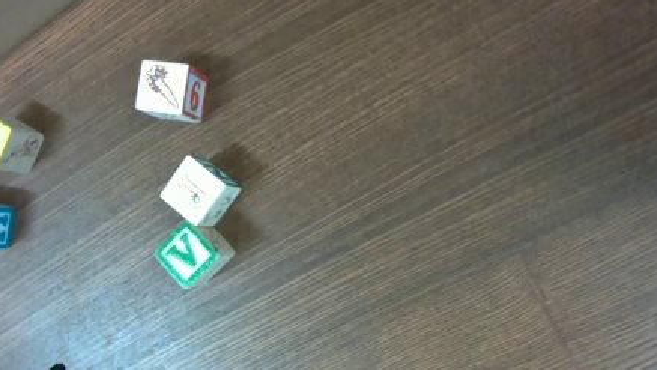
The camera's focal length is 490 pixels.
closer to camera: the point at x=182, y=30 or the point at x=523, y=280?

The point at x=523, y=280.

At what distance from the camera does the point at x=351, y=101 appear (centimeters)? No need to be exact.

Approx. 30cm.

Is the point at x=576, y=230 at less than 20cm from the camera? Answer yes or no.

No.

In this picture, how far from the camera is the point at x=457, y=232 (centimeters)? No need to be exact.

Approx. 28cm.

